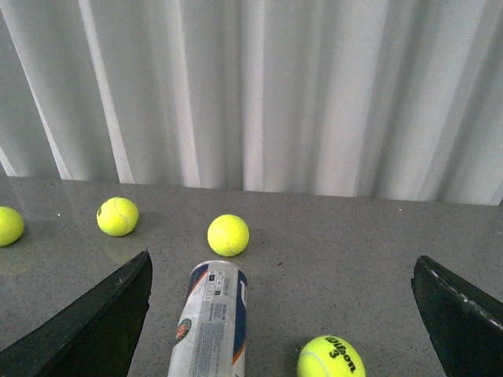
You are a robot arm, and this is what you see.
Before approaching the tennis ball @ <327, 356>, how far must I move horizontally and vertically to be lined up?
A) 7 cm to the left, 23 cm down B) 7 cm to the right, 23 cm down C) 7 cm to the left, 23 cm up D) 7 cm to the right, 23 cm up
B)
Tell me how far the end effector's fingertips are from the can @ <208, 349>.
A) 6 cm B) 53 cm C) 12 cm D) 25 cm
D)
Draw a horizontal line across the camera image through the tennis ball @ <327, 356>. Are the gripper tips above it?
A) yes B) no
A)
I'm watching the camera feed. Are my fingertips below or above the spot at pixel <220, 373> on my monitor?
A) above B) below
A)
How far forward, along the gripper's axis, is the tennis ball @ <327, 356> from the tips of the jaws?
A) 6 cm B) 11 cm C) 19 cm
B)
